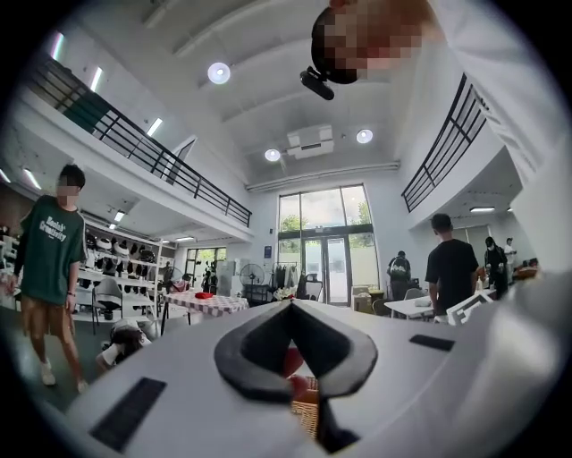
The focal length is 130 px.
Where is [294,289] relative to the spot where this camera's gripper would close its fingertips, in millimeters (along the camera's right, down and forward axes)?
(221, 1932, 4146)

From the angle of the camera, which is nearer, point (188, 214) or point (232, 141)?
point (188, 214)

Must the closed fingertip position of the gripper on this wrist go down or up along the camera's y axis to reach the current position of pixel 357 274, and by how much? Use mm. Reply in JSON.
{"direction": "down", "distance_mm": 1422}

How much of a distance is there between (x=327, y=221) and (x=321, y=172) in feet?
6.042

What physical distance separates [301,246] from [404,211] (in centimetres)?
389.2

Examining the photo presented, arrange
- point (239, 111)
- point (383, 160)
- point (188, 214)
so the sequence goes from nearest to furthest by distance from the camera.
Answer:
point (188, 214)
point (239, 111)
point (383, 160)

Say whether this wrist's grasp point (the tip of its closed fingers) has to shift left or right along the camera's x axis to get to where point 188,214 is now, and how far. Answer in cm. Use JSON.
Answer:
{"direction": "left", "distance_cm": 237.6}

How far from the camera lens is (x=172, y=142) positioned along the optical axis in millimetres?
3645

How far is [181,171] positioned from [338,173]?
4954mm

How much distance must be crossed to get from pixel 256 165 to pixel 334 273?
548.4cm

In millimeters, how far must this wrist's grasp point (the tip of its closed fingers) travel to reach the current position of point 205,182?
4546

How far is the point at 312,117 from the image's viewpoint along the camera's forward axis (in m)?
3.605

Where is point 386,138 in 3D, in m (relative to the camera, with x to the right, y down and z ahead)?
(3.646, -3.382, 3.733)

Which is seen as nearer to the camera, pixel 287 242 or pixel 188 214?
pixel 188 214

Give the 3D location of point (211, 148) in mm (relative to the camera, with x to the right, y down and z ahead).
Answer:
(-2528, -2716, 3722)

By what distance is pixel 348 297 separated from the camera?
395.2cm

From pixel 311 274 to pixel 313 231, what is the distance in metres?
2.288

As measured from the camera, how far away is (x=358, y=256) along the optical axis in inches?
164.91

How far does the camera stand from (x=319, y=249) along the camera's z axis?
4.661 m

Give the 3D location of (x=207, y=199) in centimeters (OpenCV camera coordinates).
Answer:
(-243.1, -93.8, 370.6)

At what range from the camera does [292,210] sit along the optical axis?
17.329ft

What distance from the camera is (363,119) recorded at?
131.75 inches

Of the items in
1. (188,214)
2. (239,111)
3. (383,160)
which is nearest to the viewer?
(188,214)

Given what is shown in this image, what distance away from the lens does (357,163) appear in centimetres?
453.9

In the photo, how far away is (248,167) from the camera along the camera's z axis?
5.542m

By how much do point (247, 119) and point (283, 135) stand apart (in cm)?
140.3

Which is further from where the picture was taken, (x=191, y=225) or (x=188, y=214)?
(x=191, y=225)
